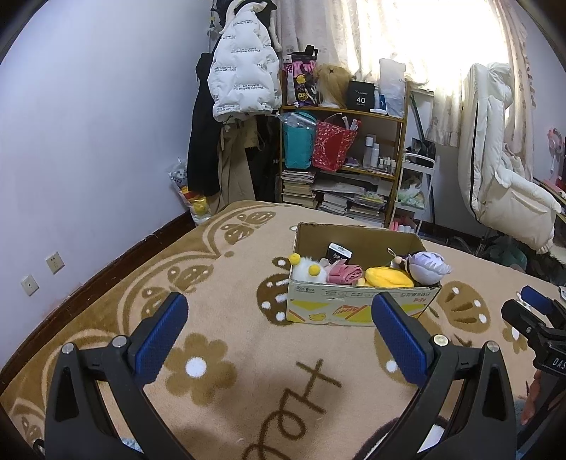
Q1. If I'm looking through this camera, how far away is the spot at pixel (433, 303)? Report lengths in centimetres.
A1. 35.9 centimetres.

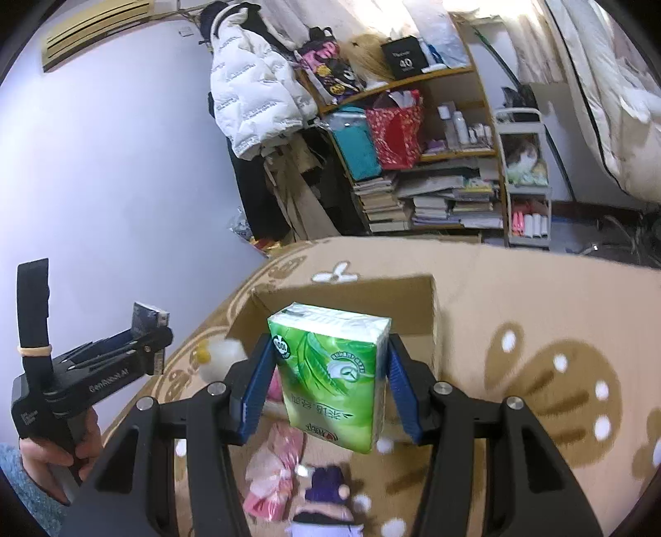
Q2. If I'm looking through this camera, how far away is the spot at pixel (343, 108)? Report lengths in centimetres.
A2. 91.2 centimetres.

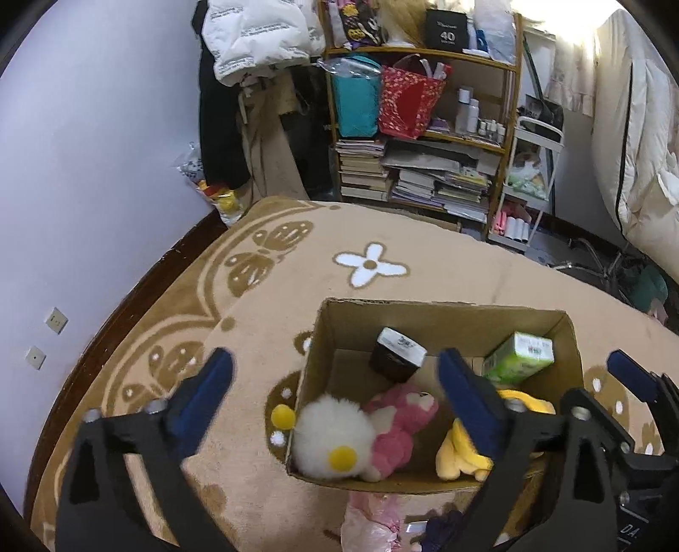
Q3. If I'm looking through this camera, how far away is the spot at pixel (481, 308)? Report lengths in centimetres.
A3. 19.5 centimetres.

